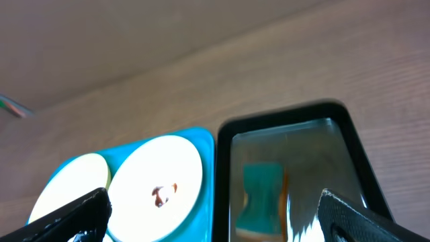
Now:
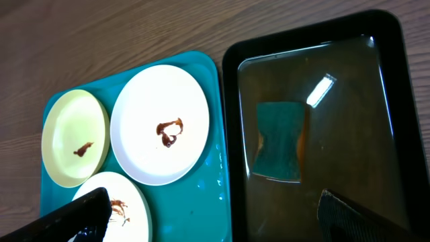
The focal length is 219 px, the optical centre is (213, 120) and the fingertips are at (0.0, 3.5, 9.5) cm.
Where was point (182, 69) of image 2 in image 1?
[185, 139]
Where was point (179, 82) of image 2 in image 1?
[181, 150]
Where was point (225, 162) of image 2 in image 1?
[210, 218]
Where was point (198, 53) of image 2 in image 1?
[200, 129]
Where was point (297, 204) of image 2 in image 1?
out of view
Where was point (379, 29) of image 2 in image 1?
[337, 114]
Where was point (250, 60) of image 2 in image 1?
[242, 134]
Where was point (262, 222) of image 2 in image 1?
out of view
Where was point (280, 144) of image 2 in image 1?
[262, 199]
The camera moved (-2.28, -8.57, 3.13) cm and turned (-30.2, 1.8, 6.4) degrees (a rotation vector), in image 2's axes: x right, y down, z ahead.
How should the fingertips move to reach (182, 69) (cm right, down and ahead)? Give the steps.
Match in image 1: (185, 139)
Lens distortion: small
Without the rotation = (185, 139) rotated by (30.2, -1.8, -6.4) degrees = (170, 21)
Parallax in y = 21 - 69 = -48 px
Pixels from centre = 21 - 120 = -99 px
Depth = (focal length × move down - pixels from centre × move ahead) / parallax = (219 × (-8.57) - (-99) × 3.13) / (-48) = (-1876.83 - (-309.87)) / (-48) = -1566.96 / (-48) = 32.6 cm
Right of the camera = (x - centre x) × depth / focal length = (182 - 213) × 32.6 / 219 = -4.6 cm
Down from the camera = (y - centre y) × depth / focal length = (69 - 120) × 32.6 / 219 = -7.6 cm
Offset = (right, down, depth) - fingertips = (-4.6, -7.6, 32.6) - (0.0, 3.5, 9.5) = (-4.6, -11.1, 23.1) cm
Would the fingertips close on that exact spot? no
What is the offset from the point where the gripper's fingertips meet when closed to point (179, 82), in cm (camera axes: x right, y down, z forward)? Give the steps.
Match in image 1: (181, 150)
Lens distortion: small
Without the rotation = (181, 150) rotated by (30.2, -1.8, -6.4) degrees = (168, 34)
Parallax in y = 34 - 82 = -48 px
Pixels from centre = 34 - 120 = -86 px
Depth = (focal length × move down - pixels from centre × move ahead) / parallax = (219 × (-8.57) - (-86) × 3.13) / (-48) = (-1876.83 - (-269.18)) / (-48) = -1607.65 / (-48) = 33.5 cm
Right of the camera = (x - centre x) × depth / focal length = (179 - 213) × 33.5 / 219 = -5.2 cm
Down from the camera = (y - centre y) × depth / focal length = (82 - 120) × 33.5 / 219 = -5.8 cm
Offset = (right, down, depth) - fingertips = (-5.2, -5.8, 33.5) - (0.0, 3.5, 9.5) = (-5.2, -9.3, 24.0) cm
Would the fingertips close on that exact spot? no
